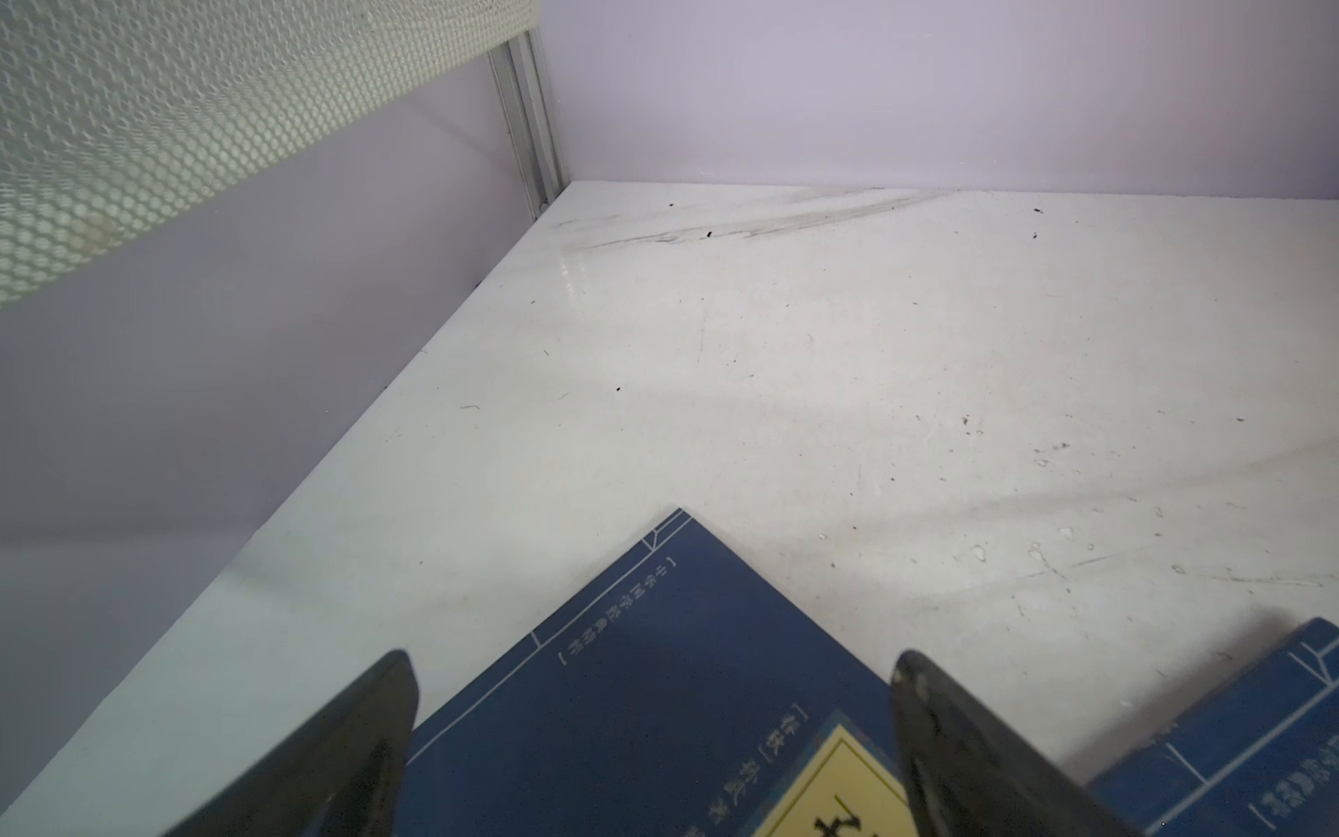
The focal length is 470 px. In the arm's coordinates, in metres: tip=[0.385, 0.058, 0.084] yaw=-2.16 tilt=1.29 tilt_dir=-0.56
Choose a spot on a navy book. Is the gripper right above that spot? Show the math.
Navy book: at (676, 713)
Going straight down, the gripper lands at: (674, 754)
Error right in the picture ≈ 0.001 m
Error up in the picture ≈ 0.009 m
Picture right, in the arm's axes = (cos(yaw), sin(yaw)) = (cos(-2.16), sin(-2.16)) = (-0.556, -0.831)
Picture up, in the arm's axes = (-sin(yaw), cos(yaw)) = (0.831, -0.556)
Move = error right × picture right + error up × picture up = 0.001 × (-0.556, -0.831) + 0.009 × (0.831, -0.556) = (0.007, -0.006) m
Goal = tip + move = (0.385, 0.058) + (0.007, -0.006) = (0.392, 0.052) m
Length of the move = √(0.007² + (-0.006)²) = 0.009 m
Lined up (within 0.02 m)? 0.009 < 0.02, so yes
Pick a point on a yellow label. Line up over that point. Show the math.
Yellow label: at (844, 797)
Going straight down, the gripper lands at: (674, 754)
Error right in the picture ≈ 0.041 m
Error up in the picture ≈ -0.011 m
Picture right, in the arm's axes = (cos(yaw), sin(yaw)) = (cos(-2.16), sin(-2.16)) = (-0.556, -0.831)
Picture up, in the arm's axes = (-sin(yaw), cos(yaw)) = (0.831, -0.556)
Move = error right × picture right + error up × picture up = 0.041 × (-0.556, -0.831) + (-0.011) × (0.831, -0.556) = (-0.032, -0.028) m
Goal = tip + move = (0.385, 0.058) + (-0.032, -0.028) = (0.353, 0.030) m
Length of the move = √((-0.032)² + (-0.028)²) = 0.043 m
Lined up before moving (within 0.02 m)? 0.043 ≥ 0.02, so no
